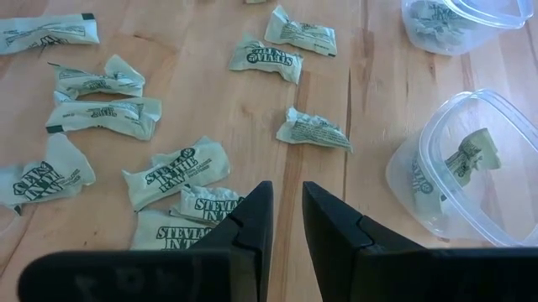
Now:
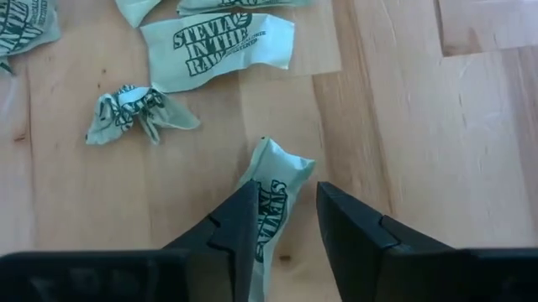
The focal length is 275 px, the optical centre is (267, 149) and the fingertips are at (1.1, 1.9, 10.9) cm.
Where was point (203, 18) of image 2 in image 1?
[185, 224]
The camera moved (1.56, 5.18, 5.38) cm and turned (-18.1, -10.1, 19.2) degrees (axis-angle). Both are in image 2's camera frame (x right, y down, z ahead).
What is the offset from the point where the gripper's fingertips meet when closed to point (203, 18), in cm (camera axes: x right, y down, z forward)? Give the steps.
Match in image 1: (185, 224)
Lens distortion: small
Corrected for the turn = (185, 224) rotated by (18.1, 10.1, -19.2) degrees = (250, 149)
Disparity in y = 149 - 18 = 131 px
Pixels from centre = 149 - 149 = 0 px
Depth = (focal length * move down - pixels from centre * move ahead) / disparity = (275 * 5.18 - 0 * 5.38) / 131 = (1424.5 - 0) / 131 = 1424.5 / 131 = 10.9 cm
Right of the camera = (x - centre x) * depth / focal length = (203 - 267) * 10.9 / 275 = -2.5 cm
Down from the camera = (y - centre y) * depth / focal length = (18 - 149) * 10.9 / 275 = -5.2 cm
From the fingertips = (right, down, depth) - fingertips = (-2.5, -5.2, 10.9) - (1.1, 1.9, 10.9) = (-3.6, -7.1, 0.0) cm
Would the fingertips close on that exact spot? no
